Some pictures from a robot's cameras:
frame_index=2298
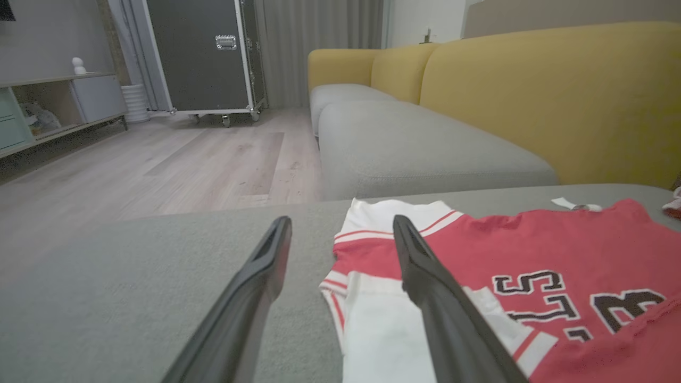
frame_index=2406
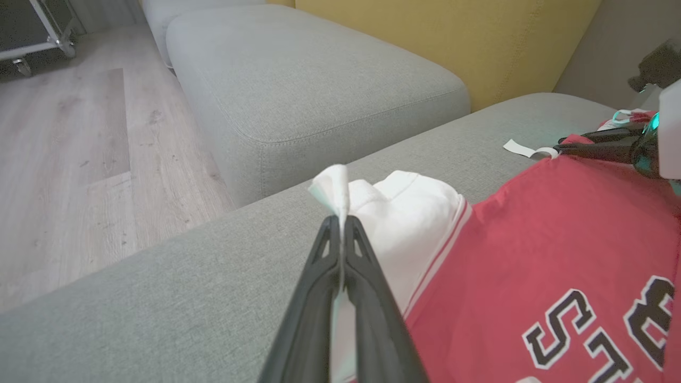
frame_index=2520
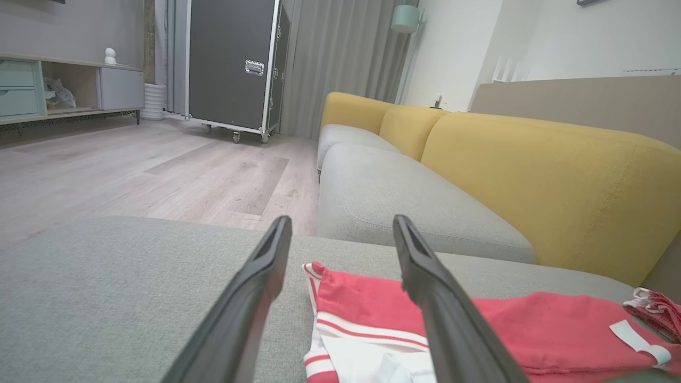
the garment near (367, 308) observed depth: 0.243 m
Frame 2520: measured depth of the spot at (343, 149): 1.362 m
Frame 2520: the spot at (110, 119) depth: 2.314 m
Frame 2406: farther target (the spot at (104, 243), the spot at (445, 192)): The spot at (104, 243)
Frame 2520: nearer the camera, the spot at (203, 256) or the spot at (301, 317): The spot at (301, 317)
